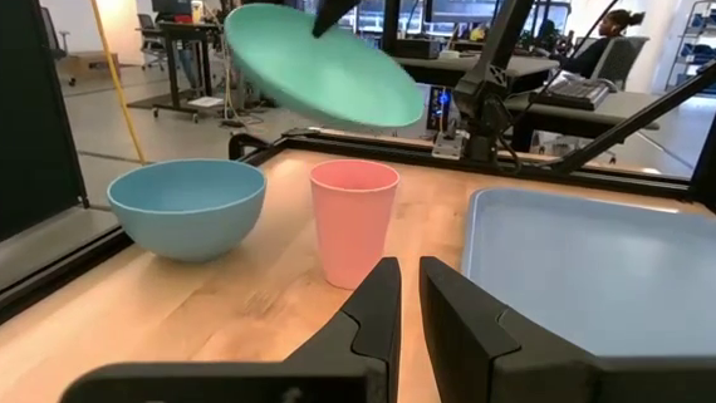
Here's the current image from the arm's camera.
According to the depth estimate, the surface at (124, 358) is 11.7 inches from the camera.
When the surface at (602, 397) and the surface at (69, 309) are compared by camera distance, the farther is the surface at (69, 309).
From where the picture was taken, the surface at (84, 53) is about 184.8 inches away.
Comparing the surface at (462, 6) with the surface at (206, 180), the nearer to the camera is the surface at (206, 180).
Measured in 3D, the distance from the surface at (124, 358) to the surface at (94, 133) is 150.9 inches.
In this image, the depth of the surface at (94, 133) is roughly 136.2 inches.
